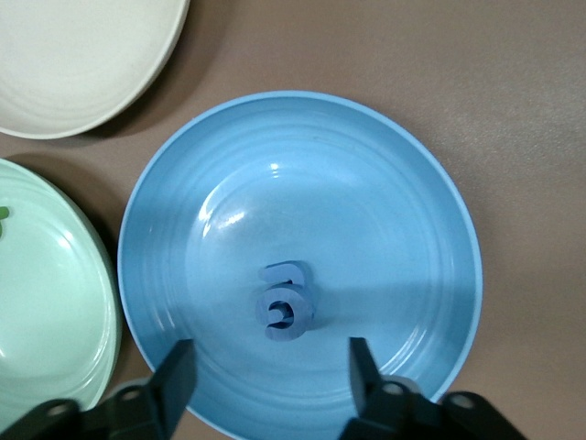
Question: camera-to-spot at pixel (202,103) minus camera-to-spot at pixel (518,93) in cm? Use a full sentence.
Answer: The offset in depth of the spot at pixel (202,103) relative to the spot at pixel (518,93) is 3.5 centimeters.

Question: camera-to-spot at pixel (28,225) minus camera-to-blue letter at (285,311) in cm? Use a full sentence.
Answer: The offset in depth of the spot at pixel (28,225) relative to the blue letter at (285,311) is 4.9 centimeters.

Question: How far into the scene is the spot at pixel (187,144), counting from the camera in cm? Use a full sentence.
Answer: The spot at pixel (187,144) sits 19.5 centimeters from the camera.

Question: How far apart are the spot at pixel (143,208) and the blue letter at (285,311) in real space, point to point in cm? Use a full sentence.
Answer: Between the spot at pixel (143,208) and the blue letter at (285,311), the distance is 10.0 centimeters.

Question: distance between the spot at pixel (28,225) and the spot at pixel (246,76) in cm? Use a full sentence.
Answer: Measured point to point, the spot at pixel (28,225) and the spot at pixel (246,76) are 18.6 centimeters apart.

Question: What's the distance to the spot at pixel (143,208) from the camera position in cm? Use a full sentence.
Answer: The spot at pixel (143,208) lies at roughly 20.4 centimeters from the camera.

